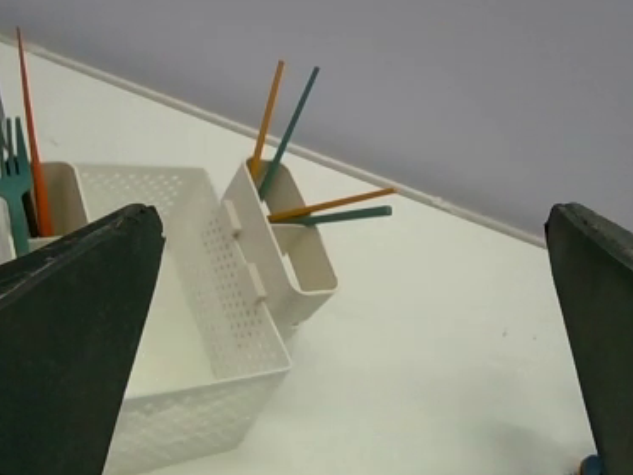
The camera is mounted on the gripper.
Query: How distant is the teal fork from the gripper fingertips? In cm, please. Tell me briefly.
Result: The Euclidean distance from the gripper fingertips to the teal fork is 28.4 cm.
